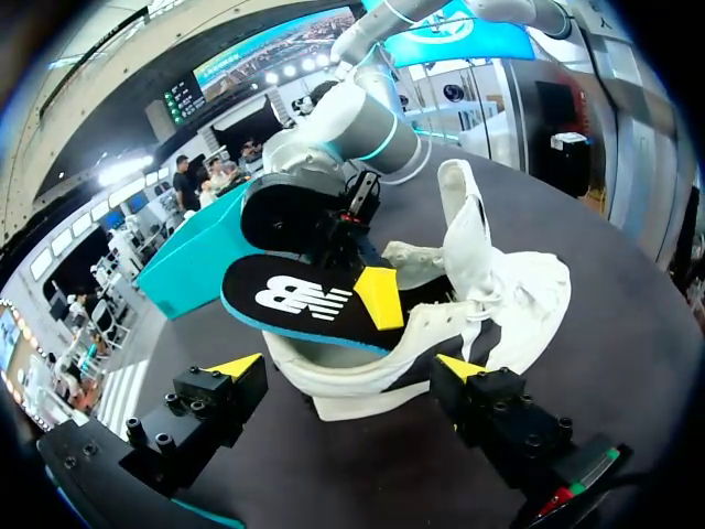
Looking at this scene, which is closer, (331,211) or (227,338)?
(331,211)

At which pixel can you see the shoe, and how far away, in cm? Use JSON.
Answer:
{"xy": [364, 380], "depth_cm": 13.4}

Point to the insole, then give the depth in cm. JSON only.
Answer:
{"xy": [292, 299], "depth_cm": 13.0}

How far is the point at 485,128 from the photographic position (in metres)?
1.36

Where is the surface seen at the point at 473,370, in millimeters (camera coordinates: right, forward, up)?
(52, 82, -42)

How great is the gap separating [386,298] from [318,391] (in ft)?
0.26

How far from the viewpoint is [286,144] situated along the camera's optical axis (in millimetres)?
269

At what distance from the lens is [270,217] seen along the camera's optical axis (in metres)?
0.18

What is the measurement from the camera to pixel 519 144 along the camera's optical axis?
1.28 meters

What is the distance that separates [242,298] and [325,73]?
6.47 m

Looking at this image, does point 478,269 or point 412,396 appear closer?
point 478,269

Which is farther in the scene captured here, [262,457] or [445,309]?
[262,457]

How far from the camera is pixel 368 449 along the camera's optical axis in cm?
15.8

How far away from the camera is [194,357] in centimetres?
32.1

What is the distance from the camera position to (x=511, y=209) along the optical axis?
0.33 meters

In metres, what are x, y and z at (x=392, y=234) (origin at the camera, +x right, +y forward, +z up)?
(0.072, 0.391, 0.061)

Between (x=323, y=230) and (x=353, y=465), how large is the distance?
0.683 feet

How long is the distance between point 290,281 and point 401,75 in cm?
538.2

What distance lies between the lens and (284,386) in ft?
0.77
